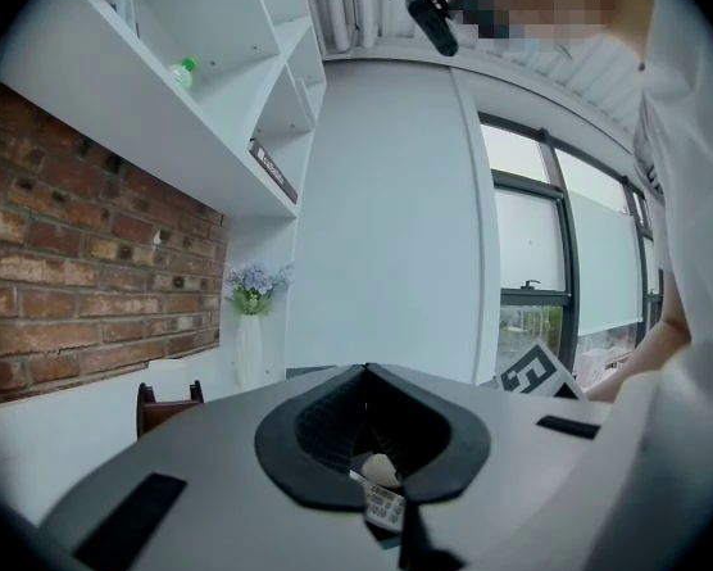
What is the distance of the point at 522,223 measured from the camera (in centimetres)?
104.8

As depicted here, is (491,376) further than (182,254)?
Yes

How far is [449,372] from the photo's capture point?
792 mm

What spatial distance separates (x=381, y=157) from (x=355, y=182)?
0.198 meters

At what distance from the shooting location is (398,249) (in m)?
0.822

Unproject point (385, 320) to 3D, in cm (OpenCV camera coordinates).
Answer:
(12.2, 14.9, 81.5)

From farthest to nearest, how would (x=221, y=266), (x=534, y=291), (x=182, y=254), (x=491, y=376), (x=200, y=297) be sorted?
(x=534, y=291) → (x=491, y=376) → (x=221, y=266) → (x=200, y=297) → (x=182, y=254)

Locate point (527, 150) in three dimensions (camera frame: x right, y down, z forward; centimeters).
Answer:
(147.5, -114.2, 109.1)

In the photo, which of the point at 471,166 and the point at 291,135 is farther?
the point at 471,166

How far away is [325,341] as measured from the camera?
0.829 metres

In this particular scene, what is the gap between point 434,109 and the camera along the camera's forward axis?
0.840m

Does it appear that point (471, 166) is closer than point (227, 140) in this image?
No

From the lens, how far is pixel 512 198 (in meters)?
1.054

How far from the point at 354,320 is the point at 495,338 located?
66.5 centimetres

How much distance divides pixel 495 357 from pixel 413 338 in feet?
1.395

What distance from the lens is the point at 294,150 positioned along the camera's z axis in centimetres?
53.9

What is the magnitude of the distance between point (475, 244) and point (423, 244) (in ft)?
0.846

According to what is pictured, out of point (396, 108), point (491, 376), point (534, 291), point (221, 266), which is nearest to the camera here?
point (221, 266)

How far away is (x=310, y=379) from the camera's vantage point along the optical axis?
9.4 cm

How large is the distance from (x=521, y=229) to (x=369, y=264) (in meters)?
1.136

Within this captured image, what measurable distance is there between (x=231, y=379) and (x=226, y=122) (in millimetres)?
635

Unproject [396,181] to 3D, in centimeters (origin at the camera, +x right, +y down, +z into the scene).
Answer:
(19.1, -49.4, 83.3)

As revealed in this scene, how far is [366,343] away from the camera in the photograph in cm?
81.6
